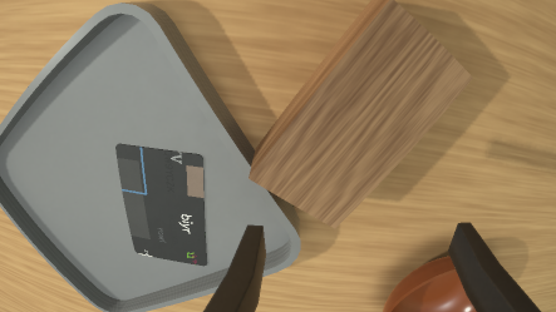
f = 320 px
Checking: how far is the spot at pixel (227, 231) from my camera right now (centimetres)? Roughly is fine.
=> The spot at pixel (227, 231) has a depth from the camera of 19 centimeters.
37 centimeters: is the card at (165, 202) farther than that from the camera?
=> nope
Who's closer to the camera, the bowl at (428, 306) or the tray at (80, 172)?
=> Comparing the bowl at (428, 306) and the tray at (80, 172), the smaller distance from the camera belongs to the tray.
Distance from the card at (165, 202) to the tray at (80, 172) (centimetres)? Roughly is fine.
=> Taking depth into account, the tray at (80, 172) and the card at (165, 202) are 6 centimeters apart.
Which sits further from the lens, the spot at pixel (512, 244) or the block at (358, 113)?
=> Between the spot at pixel (512, 244) and the block at (358, 113), the one that lies farther from the camera is the spot at pixel (512, 244).
